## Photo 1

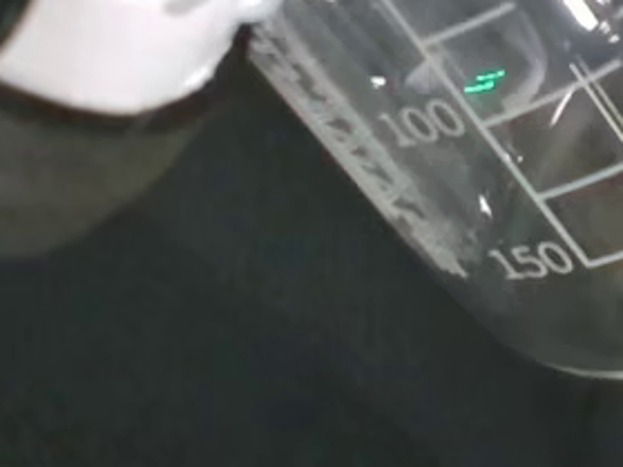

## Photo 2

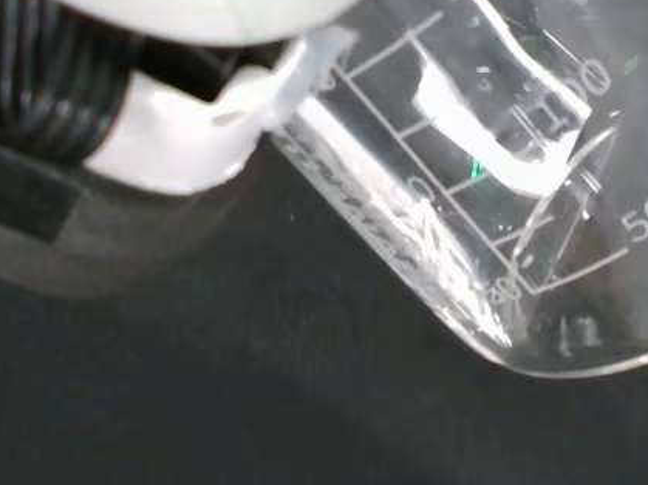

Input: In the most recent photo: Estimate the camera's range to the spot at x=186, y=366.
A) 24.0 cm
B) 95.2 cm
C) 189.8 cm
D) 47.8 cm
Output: A
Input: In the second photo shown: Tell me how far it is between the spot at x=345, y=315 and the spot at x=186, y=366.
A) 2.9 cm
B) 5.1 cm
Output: B
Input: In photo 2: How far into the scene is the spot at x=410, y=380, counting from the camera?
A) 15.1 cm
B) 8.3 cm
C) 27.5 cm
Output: C
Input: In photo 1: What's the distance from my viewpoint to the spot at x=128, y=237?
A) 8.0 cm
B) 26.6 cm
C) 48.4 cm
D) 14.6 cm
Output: B
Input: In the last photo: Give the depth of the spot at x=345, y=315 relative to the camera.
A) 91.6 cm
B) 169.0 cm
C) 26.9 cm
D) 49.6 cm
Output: C
